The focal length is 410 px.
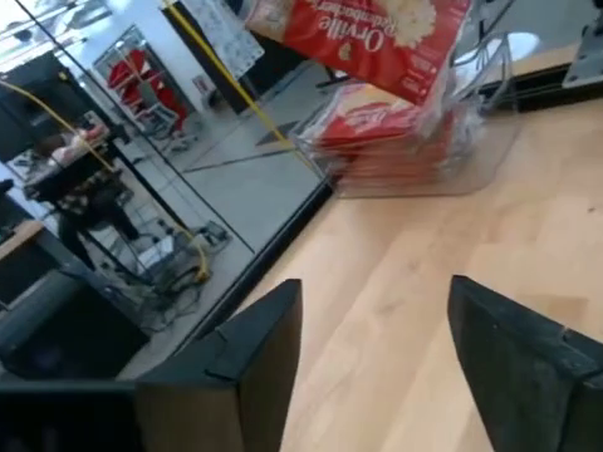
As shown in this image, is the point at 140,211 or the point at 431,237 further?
the point at 140,211

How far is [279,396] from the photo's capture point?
0.08 meters

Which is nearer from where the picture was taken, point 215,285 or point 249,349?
point 249,349

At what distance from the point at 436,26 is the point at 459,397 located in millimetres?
279

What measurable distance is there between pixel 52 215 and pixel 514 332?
9.244ft

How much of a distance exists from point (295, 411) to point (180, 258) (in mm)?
2746

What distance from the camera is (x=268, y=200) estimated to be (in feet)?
10.38

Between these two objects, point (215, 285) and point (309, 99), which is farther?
point (309, 99)

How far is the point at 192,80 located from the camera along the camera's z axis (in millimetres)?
6071

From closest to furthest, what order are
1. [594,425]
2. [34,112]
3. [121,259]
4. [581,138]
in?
[594,425] < [581,138] < [34,112] < [121,259]

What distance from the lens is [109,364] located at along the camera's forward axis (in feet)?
7.28

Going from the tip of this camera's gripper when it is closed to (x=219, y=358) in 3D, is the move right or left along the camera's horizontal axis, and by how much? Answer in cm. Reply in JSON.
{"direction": "left", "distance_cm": 3.3}

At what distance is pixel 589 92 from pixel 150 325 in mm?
2539

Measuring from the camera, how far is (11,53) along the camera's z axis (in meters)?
3.22

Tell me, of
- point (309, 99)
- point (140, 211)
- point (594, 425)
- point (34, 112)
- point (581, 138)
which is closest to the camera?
point (594, 425)

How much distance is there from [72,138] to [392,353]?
2569 millimetres

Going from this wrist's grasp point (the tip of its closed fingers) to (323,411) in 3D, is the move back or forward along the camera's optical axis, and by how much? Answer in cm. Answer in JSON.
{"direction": "forward", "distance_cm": 19.5}

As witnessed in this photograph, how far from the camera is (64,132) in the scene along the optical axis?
2.40 m

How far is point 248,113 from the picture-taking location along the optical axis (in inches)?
241.57

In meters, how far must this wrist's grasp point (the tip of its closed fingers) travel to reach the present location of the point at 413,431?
0.19

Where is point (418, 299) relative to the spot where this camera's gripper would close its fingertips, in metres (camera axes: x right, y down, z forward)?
(0.080, 0.042, 0.229)

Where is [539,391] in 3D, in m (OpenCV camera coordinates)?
(0.038, 0.027, 0.062)

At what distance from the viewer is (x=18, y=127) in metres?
2.38

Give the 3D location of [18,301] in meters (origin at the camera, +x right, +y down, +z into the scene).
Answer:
(-1.457, 0.394, 2.226)

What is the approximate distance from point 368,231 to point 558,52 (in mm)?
372

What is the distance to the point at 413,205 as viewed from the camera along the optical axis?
1.477 ft

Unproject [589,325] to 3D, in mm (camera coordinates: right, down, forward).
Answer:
(181, 63, 238)
